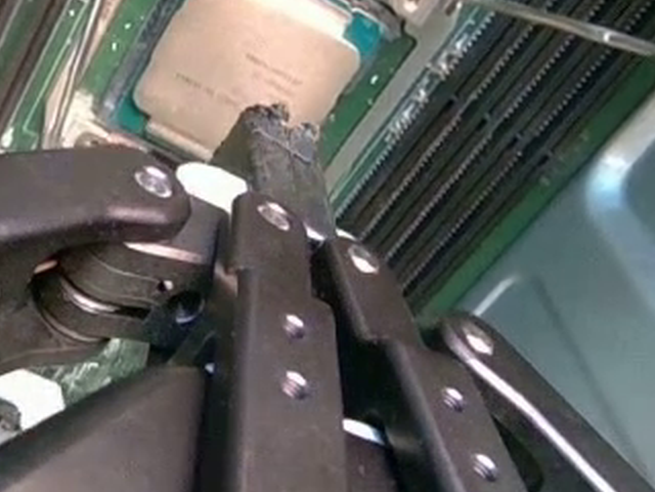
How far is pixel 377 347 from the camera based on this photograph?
106mm

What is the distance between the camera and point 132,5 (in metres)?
0.182

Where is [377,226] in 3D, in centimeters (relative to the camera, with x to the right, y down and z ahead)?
(1.3, -0.5, 22.2)

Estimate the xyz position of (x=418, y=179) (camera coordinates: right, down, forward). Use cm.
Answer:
(2.3, -1.7, 21.6)

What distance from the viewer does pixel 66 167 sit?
0.332 feet

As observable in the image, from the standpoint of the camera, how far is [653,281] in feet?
0.628

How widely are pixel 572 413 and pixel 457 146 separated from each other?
0.334 ft

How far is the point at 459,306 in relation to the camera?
242 millimetres

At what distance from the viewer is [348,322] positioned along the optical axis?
0.370ft

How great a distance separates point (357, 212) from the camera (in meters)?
0.219

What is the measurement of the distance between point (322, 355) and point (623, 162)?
0.493 ft

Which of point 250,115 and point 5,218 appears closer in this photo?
point 5,218

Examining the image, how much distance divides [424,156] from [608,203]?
4.7 cm

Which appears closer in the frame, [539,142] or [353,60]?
[353,60]

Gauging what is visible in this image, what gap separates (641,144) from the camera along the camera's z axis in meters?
0.216

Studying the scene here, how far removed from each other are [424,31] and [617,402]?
0.092m
